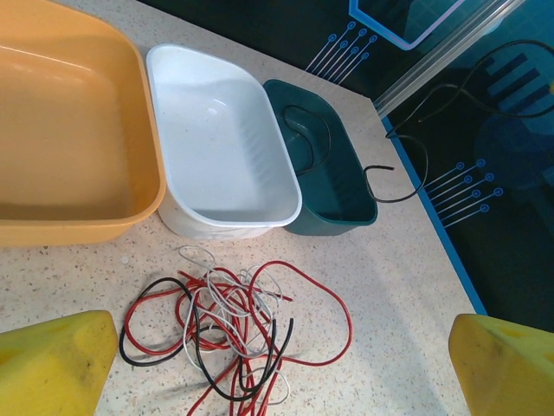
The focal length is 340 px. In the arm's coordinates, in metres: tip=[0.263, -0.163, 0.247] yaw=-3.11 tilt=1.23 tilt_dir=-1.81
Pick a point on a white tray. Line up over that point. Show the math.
White tray: pixel (234, 188)
Where the gripper would land: (90, 413)
Error right in the image: about 0.086 m
Error up in the image: about 0.254 m
Image right, in the arm's axes = (cos(yaw), sin(yaw)) = (cos(-3.11), sin(-3.11)) = (-1.000, -0.032)
Image up, in the arm's axes = (-sin(yaw), cos(yaw)) = (0.032, -1.000)
Move = error right * image right + error up * image up = 0.086 * (-1.000, -0.032) + 0.254 * (0.032, -1.000) = (-0.078, -0.257) m
New position = tip + move = (0.263, -0.163) + (-0.078, -0.257) = (0.185, -0.420) m
Distance to move = sqrt((-0.078)^2 + (-0.257)^2) = 0.269 m
Lined up to begin with (within 0.02 m)? 0.269 >= 0.02, so no
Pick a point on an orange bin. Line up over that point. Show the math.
Orange bin: pixel (81, 169)
Where the gripper would land: (90, 413)
Error right in the image: about -0.077 m
Error up in the image: about 0.198 m
Image right, in the arm's axes = (cos(yaw), sin(yaw)) = (cos(-3.11), sin(-3.11)) = (-1.000, -0.032)
Image up, in the arm's axes = (-sin(yaw), cos(yaw)) = (0.032, -1.000)
Move = error right * image right + error up * image up = -0.077 * (-1.000, -0.032) + 0.198 * (0.032, -1.000) = (0.083, -0.196) m
New position = tip + move = (0.263, -0.163) + (0.083, -0.196) = (0.346, -0.359) m
Distance to move = sqrt(0.083^2 + (-0.196)^2) = 0.213 m
Lined up to begin with (within 0.02 m)? 0.213 >= 0.02, so no
